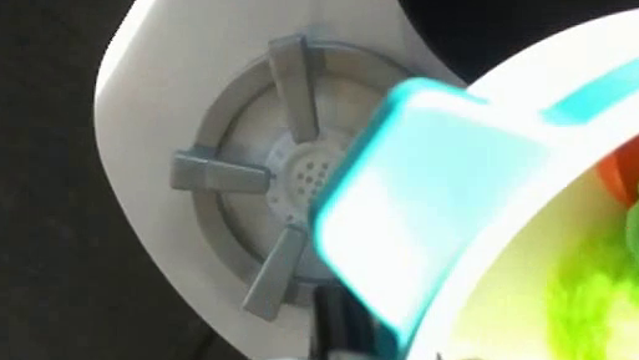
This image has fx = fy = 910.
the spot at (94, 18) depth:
128 cm
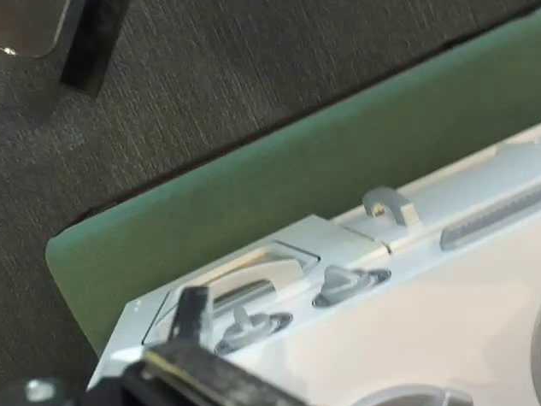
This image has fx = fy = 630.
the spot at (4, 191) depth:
113 cm
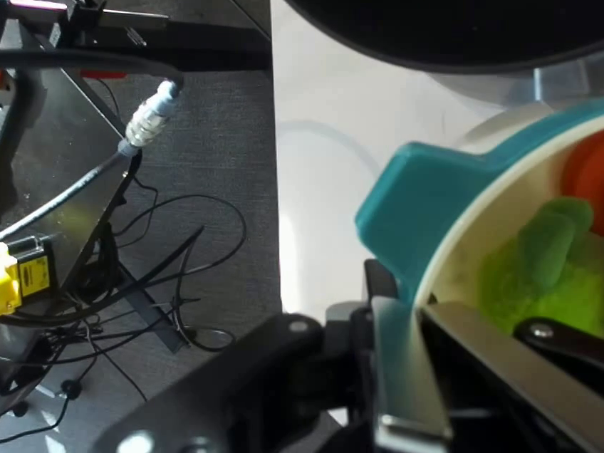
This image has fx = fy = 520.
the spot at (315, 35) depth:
25 cm
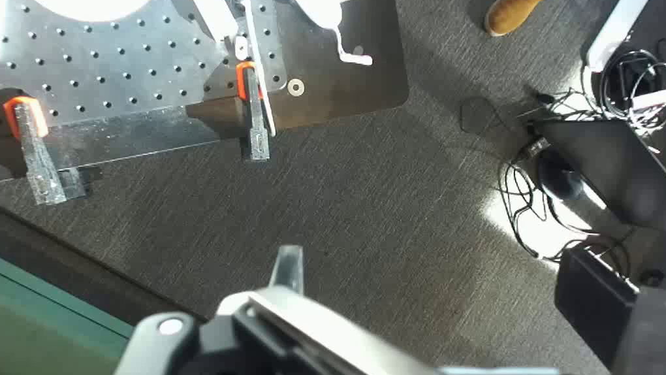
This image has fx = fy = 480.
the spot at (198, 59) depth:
51 cm
